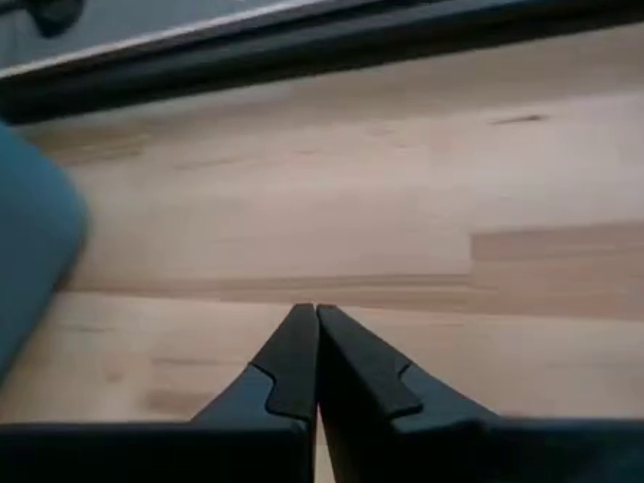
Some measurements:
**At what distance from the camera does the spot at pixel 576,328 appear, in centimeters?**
The spot at pixel 576,328 sits about 14.1 centimeters away.

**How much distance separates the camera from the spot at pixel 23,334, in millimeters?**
Approximately 198 millimeters.

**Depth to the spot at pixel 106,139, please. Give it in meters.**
That's 0.230 meters.

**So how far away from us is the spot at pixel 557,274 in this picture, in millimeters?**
Depth: 147 millimeters.

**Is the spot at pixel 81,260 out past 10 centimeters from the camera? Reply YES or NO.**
YES

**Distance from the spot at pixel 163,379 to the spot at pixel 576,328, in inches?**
It's about 5.6 inches.

